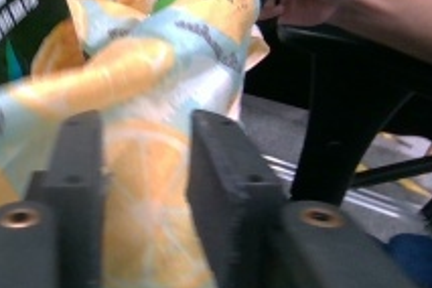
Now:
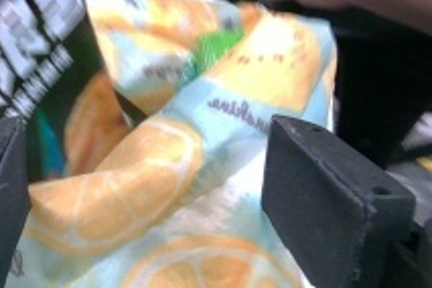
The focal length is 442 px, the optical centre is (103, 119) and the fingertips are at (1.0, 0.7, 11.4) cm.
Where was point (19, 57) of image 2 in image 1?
out of view
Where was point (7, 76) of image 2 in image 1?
out of view
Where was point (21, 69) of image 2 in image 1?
out of view
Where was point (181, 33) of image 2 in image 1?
[147, 4]
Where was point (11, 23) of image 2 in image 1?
out of view
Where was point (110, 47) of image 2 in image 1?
[81, 11]
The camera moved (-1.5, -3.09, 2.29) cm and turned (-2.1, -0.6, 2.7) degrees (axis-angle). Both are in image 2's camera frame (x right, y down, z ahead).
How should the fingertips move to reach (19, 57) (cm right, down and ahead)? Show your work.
Same point in image 1: out of view, so can't triangulate
Estimated depth ≈ 13.2 cm
Right of the camera = (x - centre x) × depth / focal length = (19 - 103) × 13.2 / 442 = -2.5 cm
Down from the camera = (y - centre y) × depth / focal length = (57 - 119) × 13.2 / 442 = -1.9 cm
From the fingertips = (right, down, depth) - fingertips = (-2.5, -1.9, 13.2) - (1.0, 0.7, 11.4) = (-3.5, -2.6, 1.8) cm
Would the fingertips close on that exact spot? no
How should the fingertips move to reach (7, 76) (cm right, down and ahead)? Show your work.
Same point in image 1: out of view, so can't triangulate
Estimated depth ≈ 12.9 cm
Right of the camera = (x - centre x) × depth / focal length = (7 - 103) × 12.9 / 442 = -2.8 cm
Down from the camera = (y - centre y) × depth / focal length = (76 - 119) × 12.9 / 442 = -1.3 cm
From the fingertips = (right, down, depth) - fingertips = (-2.8, -1.3, 12.9) - (1.0, 0.7, 11.4) = (-3.8, -2.0, 1.5) cm
Would the fingertips close on that exact spot? no
